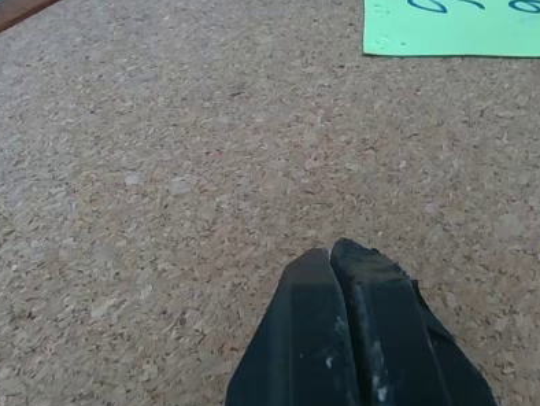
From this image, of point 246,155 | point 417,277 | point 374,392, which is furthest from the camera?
point 246,155

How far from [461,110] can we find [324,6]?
6.6 cm

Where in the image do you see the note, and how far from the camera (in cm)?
(481, 17), 16.6 cm

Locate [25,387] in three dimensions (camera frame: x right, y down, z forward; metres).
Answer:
(-0.045, 0.034, 0.098)

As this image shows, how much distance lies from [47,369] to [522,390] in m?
0.085

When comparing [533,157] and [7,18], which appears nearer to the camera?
[533,157]

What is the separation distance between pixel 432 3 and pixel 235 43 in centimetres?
6.5

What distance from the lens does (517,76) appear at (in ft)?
0.475

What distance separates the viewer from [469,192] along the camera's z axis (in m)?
0.119

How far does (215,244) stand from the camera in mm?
116

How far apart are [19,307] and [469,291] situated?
9.0 centimetres

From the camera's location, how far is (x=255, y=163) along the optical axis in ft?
0.430

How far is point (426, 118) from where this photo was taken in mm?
137

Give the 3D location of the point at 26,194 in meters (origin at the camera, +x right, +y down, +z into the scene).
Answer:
(-0.059, -0.002, 0.132)

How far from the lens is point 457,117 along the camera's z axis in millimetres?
136

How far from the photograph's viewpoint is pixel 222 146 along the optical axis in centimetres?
13.7

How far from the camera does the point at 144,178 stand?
0.431 ft

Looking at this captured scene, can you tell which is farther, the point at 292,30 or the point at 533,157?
the point at 292,30
